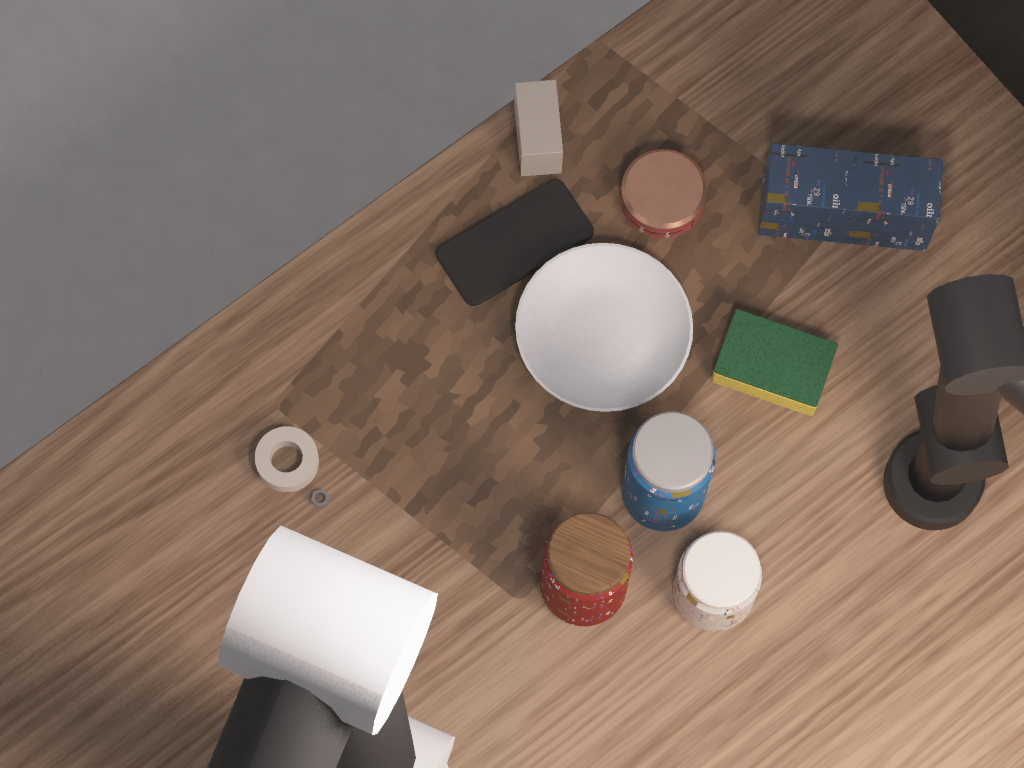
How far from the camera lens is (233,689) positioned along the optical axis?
2708 mm

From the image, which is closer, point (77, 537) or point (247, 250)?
point (77, 537)

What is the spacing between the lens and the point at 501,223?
9.327 feet

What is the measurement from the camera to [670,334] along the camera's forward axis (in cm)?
280.5

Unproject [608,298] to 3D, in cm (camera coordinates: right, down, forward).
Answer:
(9.6, -8.5, 282.5)

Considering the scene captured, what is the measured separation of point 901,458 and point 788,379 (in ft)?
0.44

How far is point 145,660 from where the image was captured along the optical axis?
2.72 meters

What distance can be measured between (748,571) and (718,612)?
0.05 meters

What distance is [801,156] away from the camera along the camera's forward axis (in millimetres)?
2777

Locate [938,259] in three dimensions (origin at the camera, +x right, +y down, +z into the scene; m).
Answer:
(0.428, -0.125, 2.846)

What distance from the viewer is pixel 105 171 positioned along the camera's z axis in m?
3.86

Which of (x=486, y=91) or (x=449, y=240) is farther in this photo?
(x=486, y=91)

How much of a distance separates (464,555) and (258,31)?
1375 mm

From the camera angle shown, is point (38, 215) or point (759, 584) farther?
point (38, 215)

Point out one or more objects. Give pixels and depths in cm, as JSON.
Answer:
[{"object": "bowl", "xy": [604, 327], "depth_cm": 281.6}, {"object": "block", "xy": [538, 128], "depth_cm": 282.0}]

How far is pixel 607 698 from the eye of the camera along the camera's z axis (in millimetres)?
2710

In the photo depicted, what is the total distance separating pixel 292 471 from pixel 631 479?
33.8 centimetres

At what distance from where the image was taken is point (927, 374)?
2810 mm
